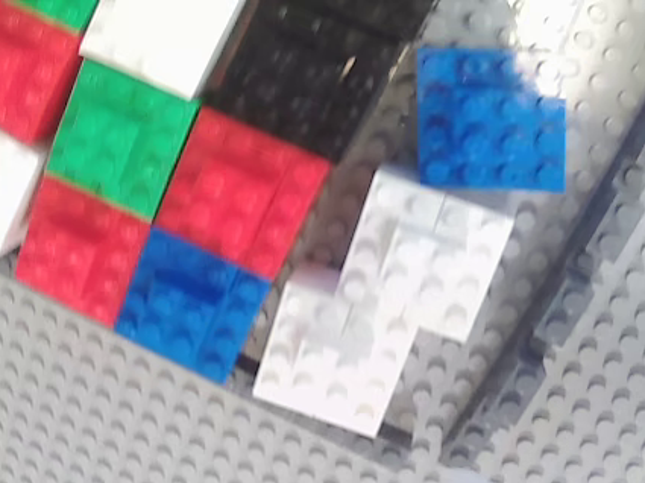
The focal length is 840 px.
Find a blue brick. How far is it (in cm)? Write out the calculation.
Location: (490, 135)
Edge pixels: (419, 119), (565, 119)
Size in pixels = 565 - 419 = 146 px
Actual size ≈ 3.1 cm
Distance = focal length × actual size / size in pixels = 840 × 3.1 / 146 = 17.8 cm
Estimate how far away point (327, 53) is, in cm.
16.4
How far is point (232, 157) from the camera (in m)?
0.17
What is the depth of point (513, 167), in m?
0.17
